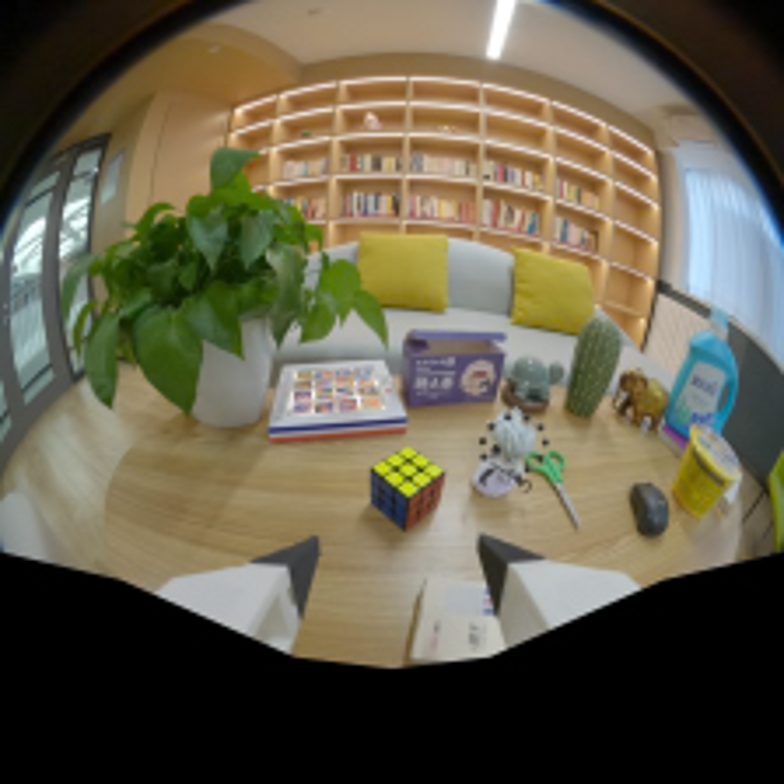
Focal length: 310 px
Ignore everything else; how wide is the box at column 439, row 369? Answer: 106 mm wide.
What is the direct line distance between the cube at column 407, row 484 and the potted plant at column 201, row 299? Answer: Straight line: 268 mm.
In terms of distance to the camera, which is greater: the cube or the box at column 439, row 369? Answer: I think the box.
